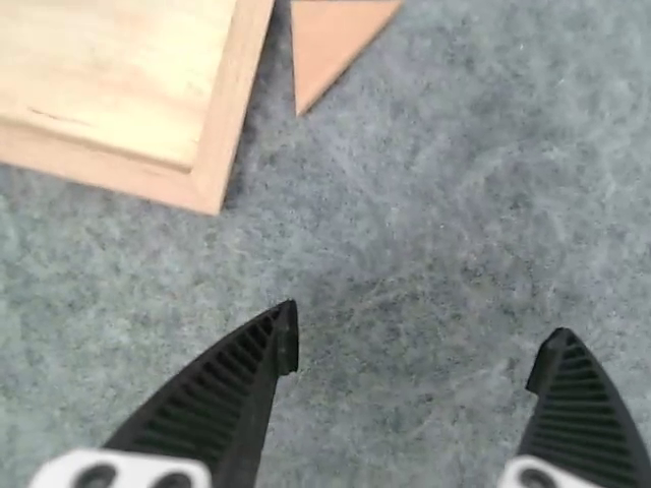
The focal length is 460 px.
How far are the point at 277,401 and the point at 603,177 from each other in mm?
141

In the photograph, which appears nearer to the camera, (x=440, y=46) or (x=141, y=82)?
(x=141, y=82)

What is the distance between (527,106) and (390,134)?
0.170ft

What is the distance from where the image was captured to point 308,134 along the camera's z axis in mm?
150

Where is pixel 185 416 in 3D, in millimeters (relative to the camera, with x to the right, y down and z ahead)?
(-28, 32, 86)

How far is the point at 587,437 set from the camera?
84mm

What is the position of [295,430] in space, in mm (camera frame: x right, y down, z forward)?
(-13, 61, 151)

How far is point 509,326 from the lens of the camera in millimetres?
165

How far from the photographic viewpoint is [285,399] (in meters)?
0.15

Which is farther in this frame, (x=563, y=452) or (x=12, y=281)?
(x=12, y=281)

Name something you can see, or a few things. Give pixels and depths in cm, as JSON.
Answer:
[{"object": "tan triangle", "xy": [331, 42], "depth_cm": 14.4}]

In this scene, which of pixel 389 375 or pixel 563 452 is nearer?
pixel 563 452

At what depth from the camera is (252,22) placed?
5.41 inches

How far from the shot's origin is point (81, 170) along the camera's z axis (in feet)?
0.42

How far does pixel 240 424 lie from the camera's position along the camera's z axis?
87 mm

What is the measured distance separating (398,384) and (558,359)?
62mm

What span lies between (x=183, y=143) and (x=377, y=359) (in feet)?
0.31

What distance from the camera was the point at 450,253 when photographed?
160mm
